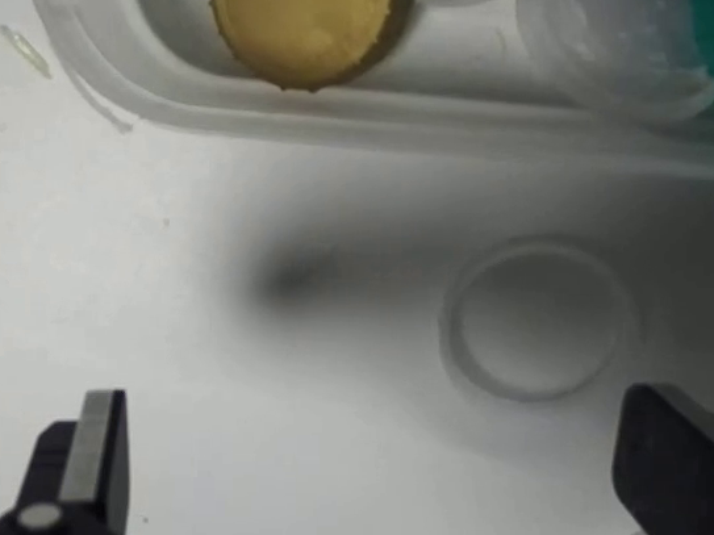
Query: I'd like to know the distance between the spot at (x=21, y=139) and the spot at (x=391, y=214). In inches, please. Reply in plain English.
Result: The distance of the spot at (x=21, y=139) from the spot at (x=391, y=214) is about 3.4 inches.
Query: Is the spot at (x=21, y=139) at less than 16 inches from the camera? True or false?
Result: true
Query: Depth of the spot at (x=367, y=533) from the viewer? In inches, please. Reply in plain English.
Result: The range from the camera to the spot at (x=367, y=533) is 8.7 inches.
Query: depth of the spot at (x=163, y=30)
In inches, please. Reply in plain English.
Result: The camera depth at the spot at (x=163, y=30) is 7.6 inches.
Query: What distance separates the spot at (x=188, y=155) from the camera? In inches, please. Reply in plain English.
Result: The depth of the spot at (x=188, y=155) is 7.9 inches.
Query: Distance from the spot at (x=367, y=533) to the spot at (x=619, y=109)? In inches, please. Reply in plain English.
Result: The 3D distance between the spot at (x=619, y=109) and the spot at (x=367, y=533) comes to 4.4 inches.
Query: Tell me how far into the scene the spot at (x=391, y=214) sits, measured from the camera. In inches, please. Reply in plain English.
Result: The spot at (x=391, y=214) sits 8.0 inches from the camera.
